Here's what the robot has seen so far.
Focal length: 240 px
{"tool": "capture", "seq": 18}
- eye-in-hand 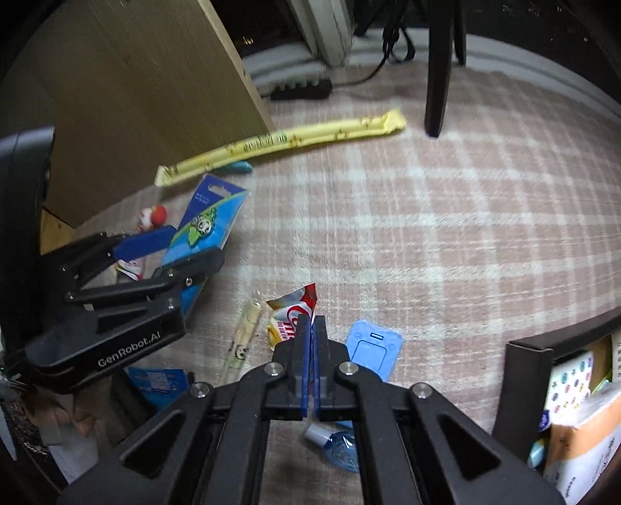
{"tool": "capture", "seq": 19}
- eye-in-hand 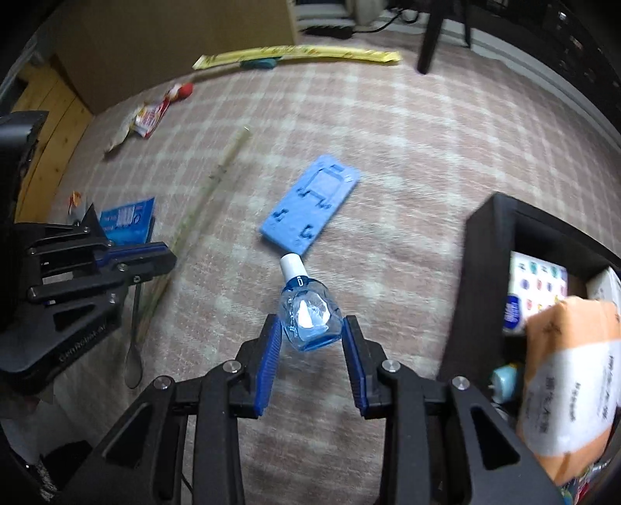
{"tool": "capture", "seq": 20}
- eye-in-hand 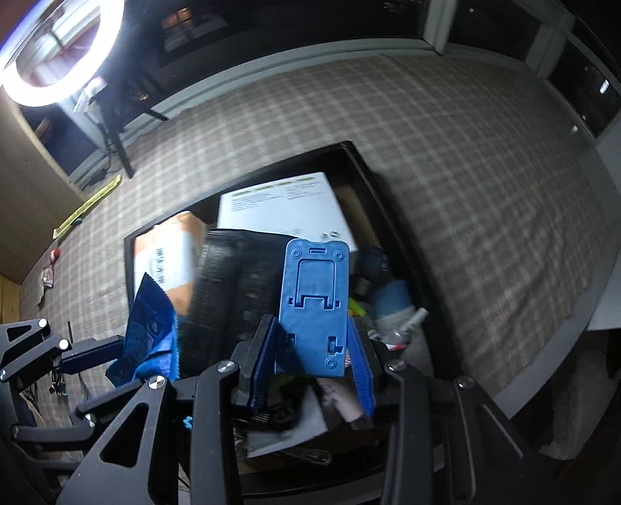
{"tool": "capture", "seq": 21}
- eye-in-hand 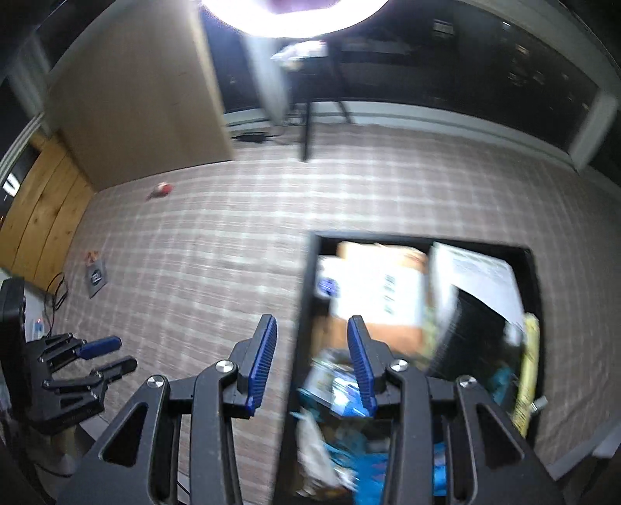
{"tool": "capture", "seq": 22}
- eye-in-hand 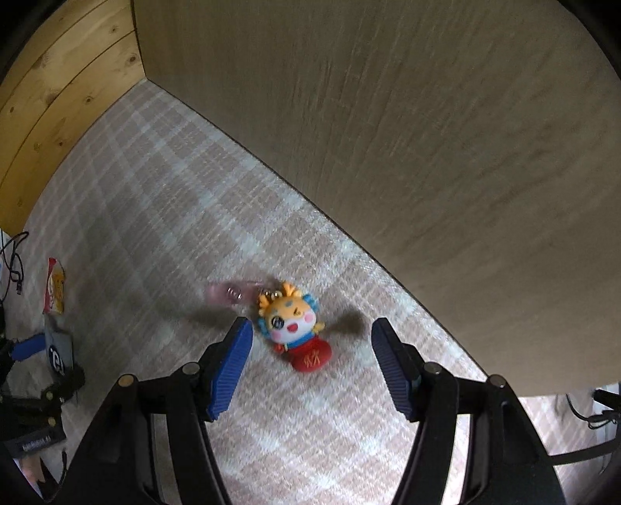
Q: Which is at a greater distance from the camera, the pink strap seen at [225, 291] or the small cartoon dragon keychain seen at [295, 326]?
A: Between the pink strap seen at [225, 291] and the small cartoon dragon keychain seen at [295, 326], the object deeper in the scene is the pink strap.
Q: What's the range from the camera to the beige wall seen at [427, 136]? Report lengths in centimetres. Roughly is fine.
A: Measured from the camera, the beige wall seen at [427, 136] is 6 cm away.
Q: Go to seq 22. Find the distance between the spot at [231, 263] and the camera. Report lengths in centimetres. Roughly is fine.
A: Looking through the camera, the spot at [231, 263] is about 14 cm away.
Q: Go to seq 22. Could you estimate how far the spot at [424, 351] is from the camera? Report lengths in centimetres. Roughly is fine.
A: The range from the camera to the spot at [424, 351] is 13 cm.
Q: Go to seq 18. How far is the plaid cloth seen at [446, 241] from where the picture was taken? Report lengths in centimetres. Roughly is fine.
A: The plaid cloth seen at [446, 241] has a depth from the camera of 18 cm.
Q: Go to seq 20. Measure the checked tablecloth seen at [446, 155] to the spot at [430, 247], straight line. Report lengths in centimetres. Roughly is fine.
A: A string stretched from the checked tablecloth seen at [446, 155] to the spot at [430, 247] would measure 16 cm.
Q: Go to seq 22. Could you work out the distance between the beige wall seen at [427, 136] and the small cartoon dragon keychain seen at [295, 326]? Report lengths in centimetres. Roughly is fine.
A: A straight line from the beige wall seen at [427, 136] to the small cartoon dragon keychain seen at [295, 326] would be 10 cm long.
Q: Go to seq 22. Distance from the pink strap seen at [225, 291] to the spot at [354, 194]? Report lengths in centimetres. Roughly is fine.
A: The distance of the spot at [354, 194] from the pink strap seen at [225, 291] is about 9 cm.
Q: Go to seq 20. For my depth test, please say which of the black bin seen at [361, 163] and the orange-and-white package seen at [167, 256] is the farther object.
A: As for the black bin seen at [361, 163] and the orange-and-white package seen at [167, 256], the farther away is the black bin.
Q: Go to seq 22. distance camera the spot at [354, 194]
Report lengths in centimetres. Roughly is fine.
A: The camera is separated from the spot at [354, 194] by 11 cm.
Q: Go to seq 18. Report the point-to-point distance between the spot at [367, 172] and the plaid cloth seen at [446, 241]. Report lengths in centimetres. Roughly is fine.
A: Going straight from the spot at [367, 172] to the plaid cloth seen at [446, 241] covers 10 cm.
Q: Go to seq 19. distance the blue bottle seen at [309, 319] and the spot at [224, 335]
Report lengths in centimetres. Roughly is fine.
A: From the blue bottle seen at [309, 319] to the spot at [224, 335] it is 8 cm.
